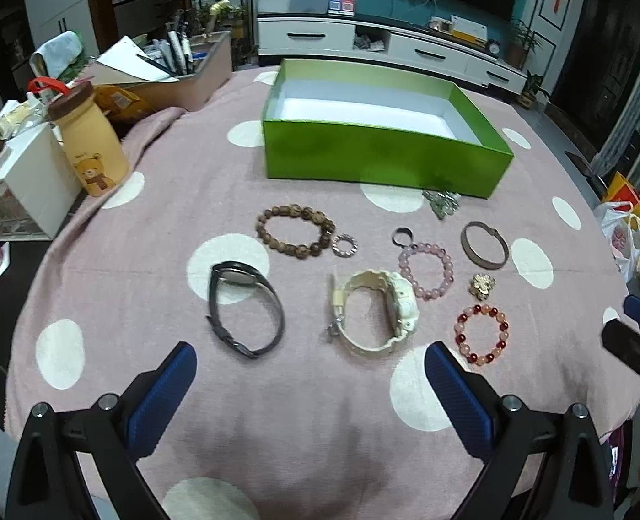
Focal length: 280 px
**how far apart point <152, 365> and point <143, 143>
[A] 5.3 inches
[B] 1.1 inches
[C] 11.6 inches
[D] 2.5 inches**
[C]

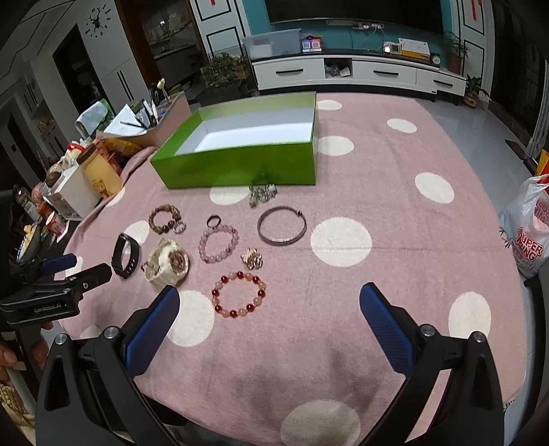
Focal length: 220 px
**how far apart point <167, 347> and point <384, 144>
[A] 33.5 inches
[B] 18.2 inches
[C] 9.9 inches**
[B]

